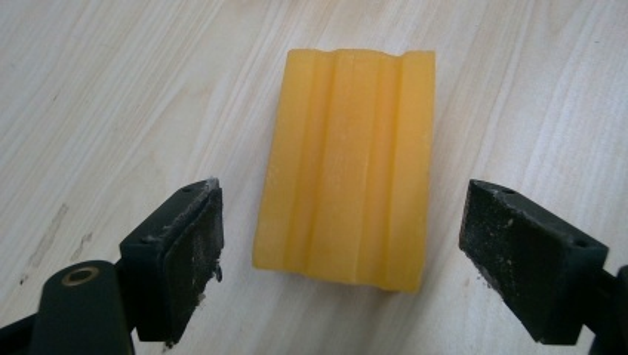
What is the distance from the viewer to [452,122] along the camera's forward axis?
0.167 metres

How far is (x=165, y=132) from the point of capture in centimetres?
19.6

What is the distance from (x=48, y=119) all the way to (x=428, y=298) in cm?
26.0

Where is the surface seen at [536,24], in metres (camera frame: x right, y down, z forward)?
(0.120, -0.083, 0.172)

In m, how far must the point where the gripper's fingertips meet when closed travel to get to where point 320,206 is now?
0.022

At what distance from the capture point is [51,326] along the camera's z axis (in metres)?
0.051

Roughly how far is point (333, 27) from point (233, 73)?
6.7cm

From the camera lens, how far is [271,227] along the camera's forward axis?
5.39 inches

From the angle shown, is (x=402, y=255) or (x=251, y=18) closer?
(x=402, y=255)

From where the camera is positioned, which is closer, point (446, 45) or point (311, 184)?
point (311, 184)

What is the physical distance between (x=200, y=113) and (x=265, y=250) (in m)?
0.104

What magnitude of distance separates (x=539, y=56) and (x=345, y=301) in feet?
0.530

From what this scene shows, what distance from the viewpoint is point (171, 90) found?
0.203 metres

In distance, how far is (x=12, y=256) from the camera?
194mm

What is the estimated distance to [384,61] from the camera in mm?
145

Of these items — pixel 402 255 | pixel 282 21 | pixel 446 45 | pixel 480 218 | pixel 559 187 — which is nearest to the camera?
pixel 480 218

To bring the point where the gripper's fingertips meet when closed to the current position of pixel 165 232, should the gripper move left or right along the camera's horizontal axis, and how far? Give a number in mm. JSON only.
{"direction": "left", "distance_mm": 41}

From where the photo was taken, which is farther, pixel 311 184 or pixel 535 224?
pixel 311 184

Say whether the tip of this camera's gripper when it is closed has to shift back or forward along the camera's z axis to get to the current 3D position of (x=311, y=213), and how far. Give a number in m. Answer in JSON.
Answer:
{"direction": "forward", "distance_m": 0.022}

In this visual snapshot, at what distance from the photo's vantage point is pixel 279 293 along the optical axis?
161mm

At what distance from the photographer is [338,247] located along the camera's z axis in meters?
0.129

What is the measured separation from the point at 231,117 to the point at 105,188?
8.8cm

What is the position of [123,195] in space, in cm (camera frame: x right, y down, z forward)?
(-11.3, 1.1, 19.0)

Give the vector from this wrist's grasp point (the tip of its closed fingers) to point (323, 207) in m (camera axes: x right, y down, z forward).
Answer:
(-0.006, 0.005, 0.020)

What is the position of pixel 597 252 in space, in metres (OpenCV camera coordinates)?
(0.055, 0.014, 0.062)

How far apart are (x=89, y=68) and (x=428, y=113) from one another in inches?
8.86

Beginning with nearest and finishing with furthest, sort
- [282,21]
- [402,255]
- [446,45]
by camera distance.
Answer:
[402,255]
[446,45]
[282,21]
